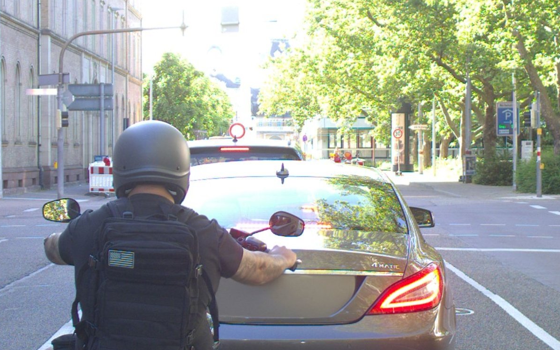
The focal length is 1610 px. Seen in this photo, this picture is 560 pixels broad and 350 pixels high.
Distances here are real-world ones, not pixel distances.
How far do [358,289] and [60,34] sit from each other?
53767 millimetres

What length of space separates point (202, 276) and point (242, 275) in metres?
0.29

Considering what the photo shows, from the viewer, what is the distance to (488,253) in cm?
2405

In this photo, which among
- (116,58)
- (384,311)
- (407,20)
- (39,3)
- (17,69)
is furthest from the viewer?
(116,58)

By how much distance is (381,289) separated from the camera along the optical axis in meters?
7.98

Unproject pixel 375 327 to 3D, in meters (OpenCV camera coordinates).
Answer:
(0.47, 0.74, 7.91)

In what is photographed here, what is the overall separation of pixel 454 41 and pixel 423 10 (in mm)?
2010

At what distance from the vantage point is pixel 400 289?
7.98m

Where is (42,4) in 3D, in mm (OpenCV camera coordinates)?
(-8577, -6111, 58153)

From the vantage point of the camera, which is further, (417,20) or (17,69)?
(417,20)

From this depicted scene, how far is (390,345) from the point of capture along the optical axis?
7.99 metres

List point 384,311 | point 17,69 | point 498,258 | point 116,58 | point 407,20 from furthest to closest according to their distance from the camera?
point 116,58, point 407,20, point 17,69, point 498,258, point 384,311

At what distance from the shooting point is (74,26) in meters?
64.1

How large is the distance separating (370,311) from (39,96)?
50543 millimetres

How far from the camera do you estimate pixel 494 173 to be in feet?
234

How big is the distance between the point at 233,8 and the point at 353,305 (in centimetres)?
4405

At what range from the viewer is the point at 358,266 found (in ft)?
26.2

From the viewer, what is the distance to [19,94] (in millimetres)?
53916

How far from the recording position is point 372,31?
77012mm

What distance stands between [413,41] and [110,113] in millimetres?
15220

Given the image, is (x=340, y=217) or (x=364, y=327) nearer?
(x=364, y=327)

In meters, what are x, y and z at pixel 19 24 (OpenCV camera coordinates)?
(-8.64, -4.97, 53.51)
